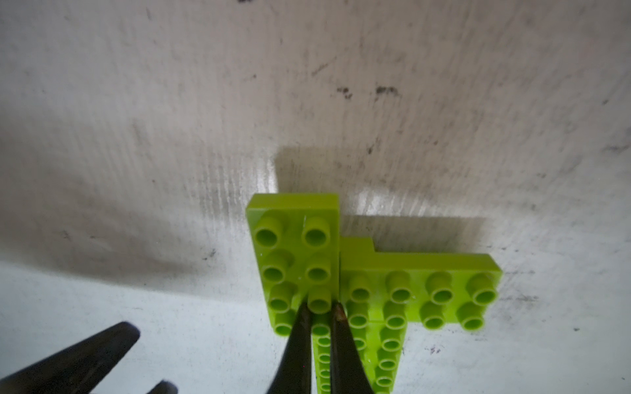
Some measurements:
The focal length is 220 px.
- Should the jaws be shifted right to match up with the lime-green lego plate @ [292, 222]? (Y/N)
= N
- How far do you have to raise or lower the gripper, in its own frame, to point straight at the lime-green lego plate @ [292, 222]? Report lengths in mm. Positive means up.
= 45
